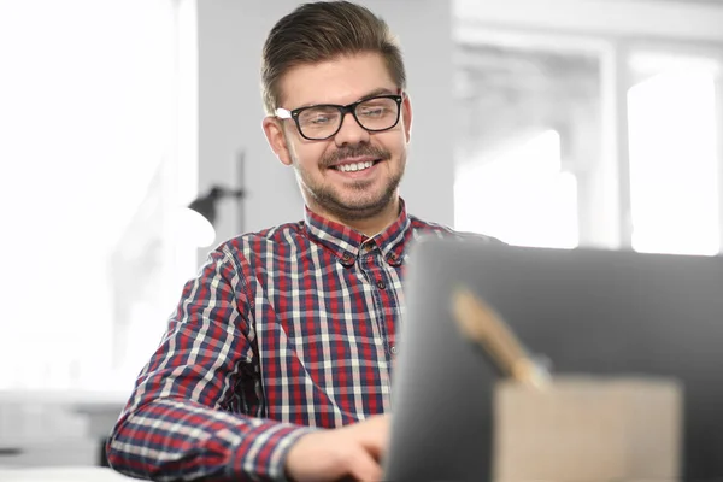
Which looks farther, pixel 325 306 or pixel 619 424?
pixel 325 306

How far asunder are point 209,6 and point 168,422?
10.6 ft

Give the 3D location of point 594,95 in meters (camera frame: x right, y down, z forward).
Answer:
(1.25, -0.78, 4.96)

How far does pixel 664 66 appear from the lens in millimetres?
5145

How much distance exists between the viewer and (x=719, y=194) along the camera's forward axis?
5105mm

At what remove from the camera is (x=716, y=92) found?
5.18 metres

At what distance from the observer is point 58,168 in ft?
13.0

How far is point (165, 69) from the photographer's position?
4207 millimetres

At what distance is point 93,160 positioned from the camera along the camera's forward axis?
4.02 metres

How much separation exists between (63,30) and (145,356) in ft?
4.88

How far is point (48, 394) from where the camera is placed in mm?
3801

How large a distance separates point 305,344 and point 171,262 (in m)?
2.81

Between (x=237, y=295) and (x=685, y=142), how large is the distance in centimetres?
419

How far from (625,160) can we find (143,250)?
2502mm

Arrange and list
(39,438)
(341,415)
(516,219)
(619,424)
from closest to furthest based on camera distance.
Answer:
(619,424) < (341,415) < (39,438) < (516,219)

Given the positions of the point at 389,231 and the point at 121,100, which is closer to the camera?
the point at 389,231

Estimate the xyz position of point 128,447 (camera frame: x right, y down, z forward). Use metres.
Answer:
(-0.27, 0.24, 1.08)

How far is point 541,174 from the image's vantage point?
480cm

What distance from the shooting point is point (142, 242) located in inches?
162

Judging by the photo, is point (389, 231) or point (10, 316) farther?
point (10, 316)

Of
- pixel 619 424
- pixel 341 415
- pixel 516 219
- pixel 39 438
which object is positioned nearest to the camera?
pixel 619 424

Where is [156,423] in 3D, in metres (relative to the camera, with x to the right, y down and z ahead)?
(-0.23, 0.21, 1.05)

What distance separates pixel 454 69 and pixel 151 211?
60.8 inches
